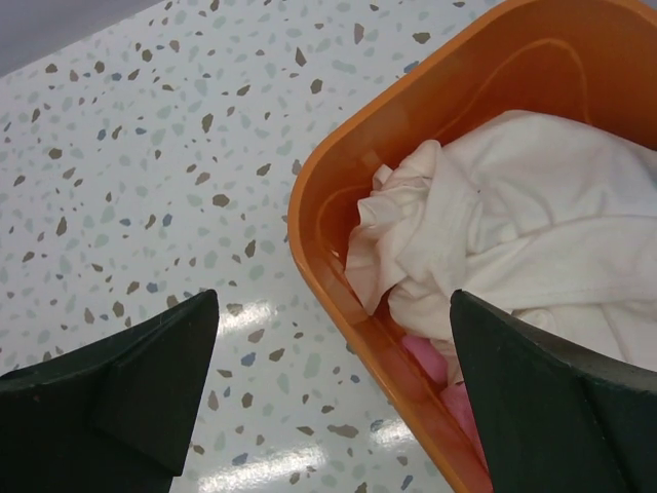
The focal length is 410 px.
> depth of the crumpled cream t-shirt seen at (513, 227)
Estimated at 28.2 centimeters.
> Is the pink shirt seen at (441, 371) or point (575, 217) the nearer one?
The nearer one is point (575, 217).
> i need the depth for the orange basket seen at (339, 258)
That's 34.5 centimeters.
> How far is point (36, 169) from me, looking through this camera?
Roughly 52.8 centimeters.
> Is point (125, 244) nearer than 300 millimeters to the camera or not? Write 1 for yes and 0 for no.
0
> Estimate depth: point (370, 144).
Point (370, 144) sits about 30.4 centimeters away.
